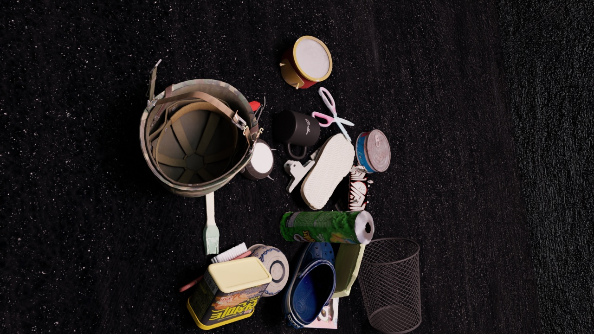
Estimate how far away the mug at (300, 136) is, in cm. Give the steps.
Edge pixels: (294, 111), (294, 160)
Real span across the line of sight ≈ 11.8 cm
Apparent span = 160 − 111 = 49 px
Focal length ≈ 430 px
Depth = focal length × real span ÷ apparent span = 430 × 11.8 ÷ 49 = 103.6 cm
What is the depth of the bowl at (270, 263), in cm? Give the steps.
Edge pixels: (258, 244), (274, 295)
Real span across the line of sight ≈ 11.6 cm
Apparent span = √((274 − 258)² + (295 − 244)²) = 53 px
Depth = focal length × real span ÷ apparent span = 430 × 11.6 ÷ 53 = 94.1 cm
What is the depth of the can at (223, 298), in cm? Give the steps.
Edge pixels: (186, 304), (271, 276)
Real span across the line of sight ≈ 16.9 cm
Apparent span = √((271 − 186)² + (304 − 276)²) = 89 px
Depth = focal length × real span ÷ apparent span = 430 × 16.9 ÷ 89 = 81.7 cm
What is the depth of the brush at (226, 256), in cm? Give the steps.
Edge pixels: (179, 290), (250, 250)
Real span across the line of sight ≈ 15.9 cm
Apparent span = √((250 − 179)² + (290 − 250)²) = 81 px
Depth = focal length × real span ÷ apparent span = 430 × 15.9 ÷ 81 = 84.4 cm
